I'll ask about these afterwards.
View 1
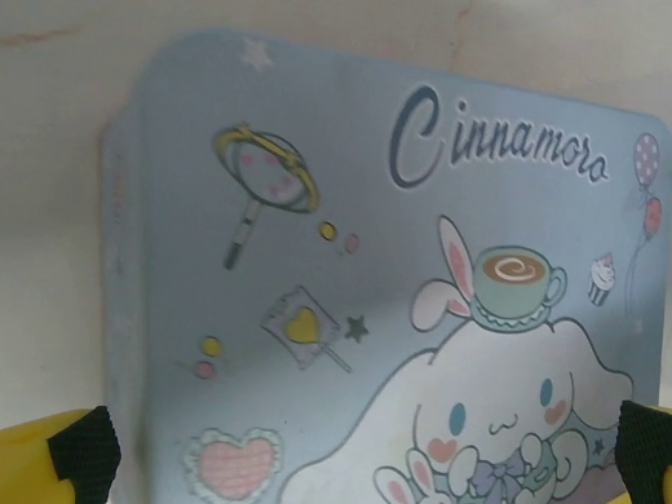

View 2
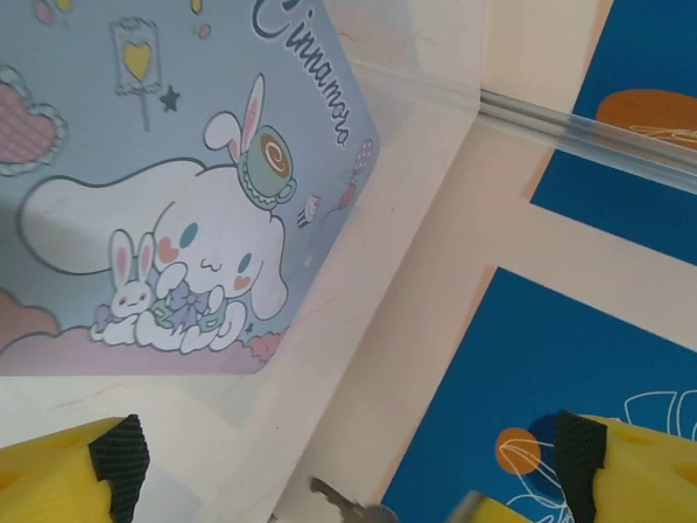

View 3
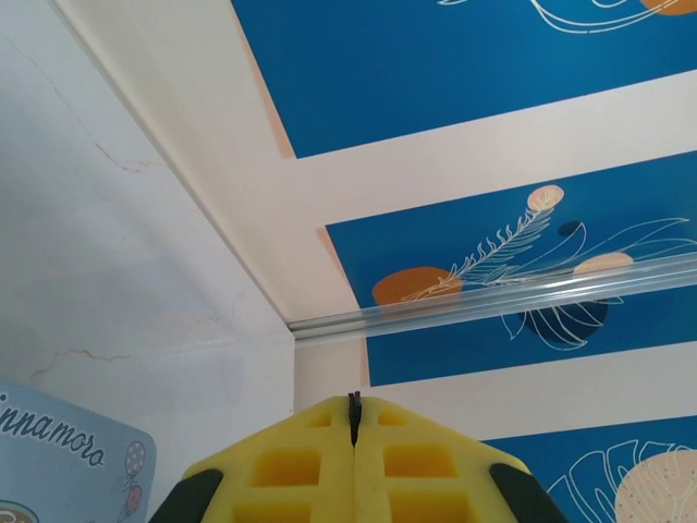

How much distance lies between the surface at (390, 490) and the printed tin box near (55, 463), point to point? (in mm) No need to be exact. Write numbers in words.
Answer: One hundred eighty-six millimetres
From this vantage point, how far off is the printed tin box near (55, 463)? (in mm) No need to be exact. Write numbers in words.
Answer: One hundred seventy-nine millimetres
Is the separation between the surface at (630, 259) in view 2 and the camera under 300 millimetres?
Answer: No
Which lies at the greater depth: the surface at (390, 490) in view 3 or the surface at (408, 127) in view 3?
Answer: The surface at (408, 127) in view 3
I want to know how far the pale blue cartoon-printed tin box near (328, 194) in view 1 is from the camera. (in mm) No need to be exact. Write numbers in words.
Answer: One hundred three millimetres
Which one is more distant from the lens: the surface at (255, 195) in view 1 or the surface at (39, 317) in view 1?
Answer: The surface at (39, 317) in view 1
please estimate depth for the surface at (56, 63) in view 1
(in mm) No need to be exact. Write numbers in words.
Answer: One hundred forty-two millimetres
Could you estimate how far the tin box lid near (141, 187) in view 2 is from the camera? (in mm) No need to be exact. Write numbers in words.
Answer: One hundred eleven millimetres
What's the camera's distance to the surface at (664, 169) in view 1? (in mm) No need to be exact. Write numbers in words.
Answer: One hundred seventy-one millimetres
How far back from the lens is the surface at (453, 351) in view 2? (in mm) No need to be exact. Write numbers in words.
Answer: Six hundred eighty-nine millimetres
